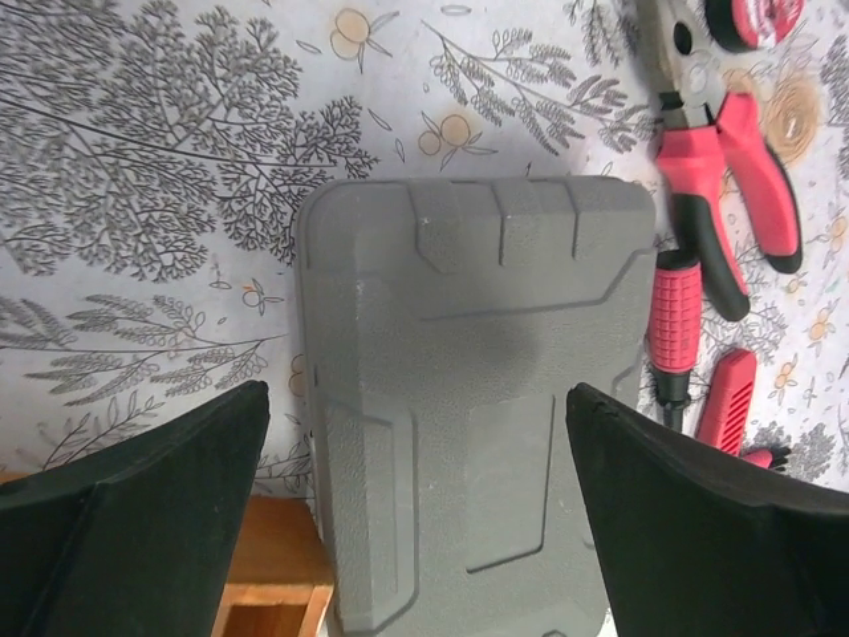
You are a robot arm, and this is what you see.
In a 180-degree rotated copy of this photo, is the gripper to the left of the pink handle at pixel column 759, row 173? no
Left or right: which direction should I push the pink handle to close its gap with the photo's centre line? left
